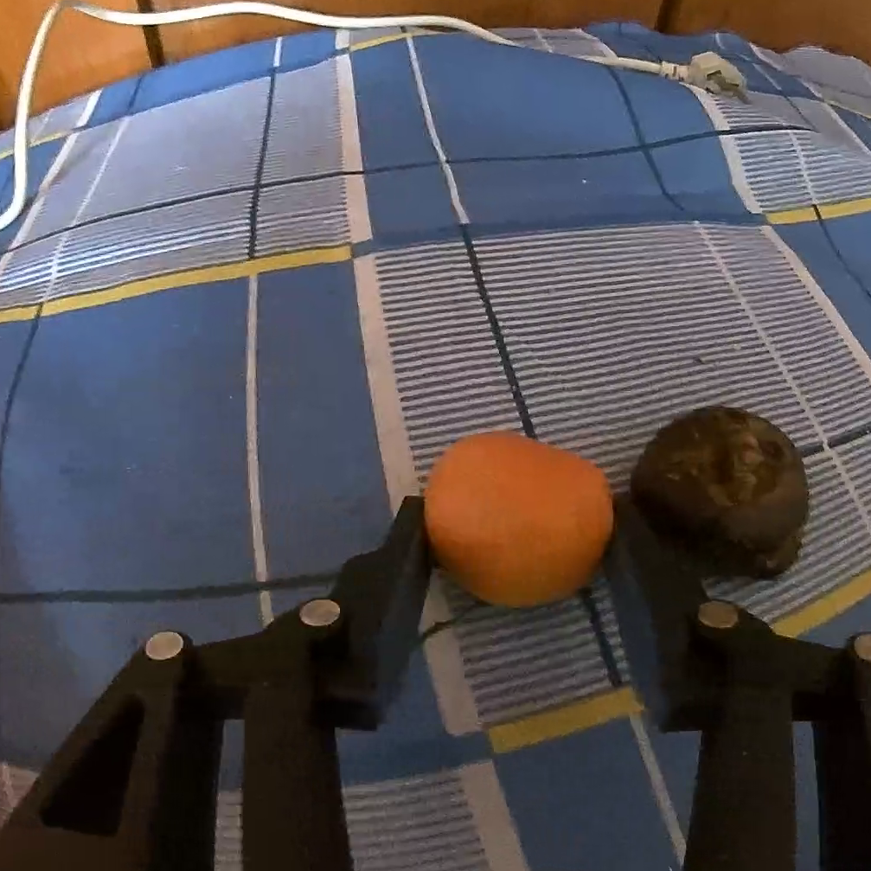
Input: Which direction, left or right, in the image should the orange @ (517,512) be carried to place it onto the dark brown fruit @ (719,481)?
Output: Right.
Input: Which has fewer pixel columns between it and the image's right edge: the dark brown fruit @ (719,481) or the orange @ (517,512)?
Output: The dark brown fruit.
